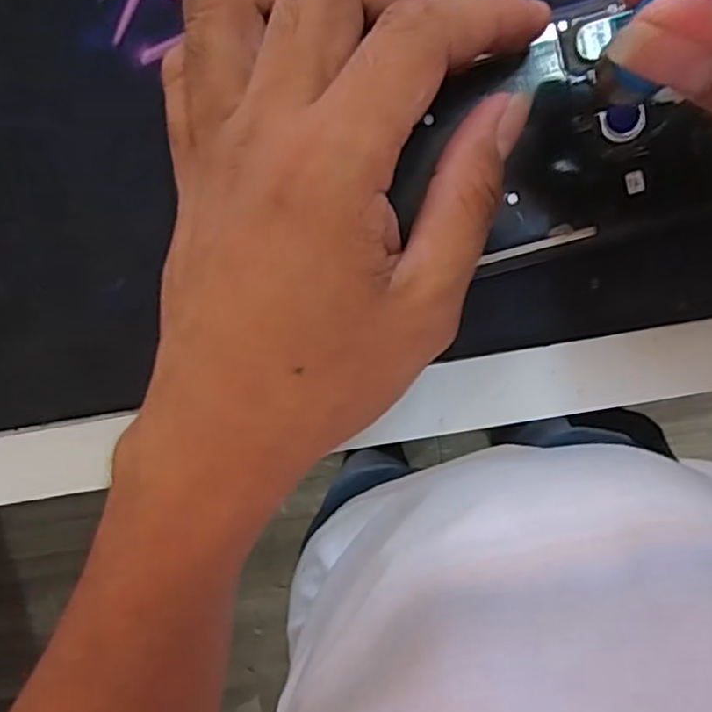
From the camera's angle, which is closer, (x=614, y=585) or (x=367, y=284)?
(x=367, y=284)

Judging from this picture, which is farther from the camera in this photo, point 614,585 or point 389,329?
point 614,585

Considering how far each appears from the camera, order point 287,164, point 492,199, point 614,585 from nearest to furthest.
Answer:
1. point 287,164
2. point 492,199
3. point 614,585

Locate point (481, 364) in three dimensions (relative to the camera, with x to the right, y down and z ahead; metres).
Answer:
(0.044, 0.004, 0.239)

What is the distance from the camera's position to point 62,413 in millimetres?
251

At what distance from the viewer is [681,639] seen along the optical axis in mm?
200

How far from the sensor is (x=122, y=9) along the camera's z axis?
235mm

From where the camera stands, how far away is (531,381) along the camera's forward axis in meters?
0.239

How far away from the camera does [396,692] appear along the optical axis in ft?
0.692

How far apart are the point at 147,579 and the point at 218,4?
160 millimetres

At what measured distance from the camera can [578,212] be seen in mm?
225

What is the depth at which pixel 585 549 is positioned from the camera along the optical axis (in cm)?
25.6

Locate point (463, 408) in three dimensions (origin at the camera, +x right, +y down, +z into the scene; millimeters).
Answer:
(38, 20, 240)

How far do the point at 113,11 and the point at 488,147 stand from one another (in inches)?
5.26

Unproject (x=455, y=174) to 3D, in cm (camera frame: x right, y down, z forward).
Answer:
(2.7, -4.8, 19.3)

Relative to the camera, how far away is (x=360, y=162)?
17.0 centimetres

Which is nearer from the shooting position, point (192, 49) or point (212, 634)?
point (192, 49)

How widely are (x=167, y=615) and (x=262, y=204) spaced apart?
0.129 metres

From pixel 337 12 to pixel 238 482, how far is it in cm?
12.7

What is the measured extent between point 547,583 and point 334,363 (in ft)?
0.405

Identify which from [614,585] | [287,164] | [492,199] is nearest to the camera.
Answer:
[287,164]

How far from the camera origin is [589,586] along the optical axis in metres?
0.235

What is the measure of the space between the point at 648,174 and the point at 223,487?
0.164 m
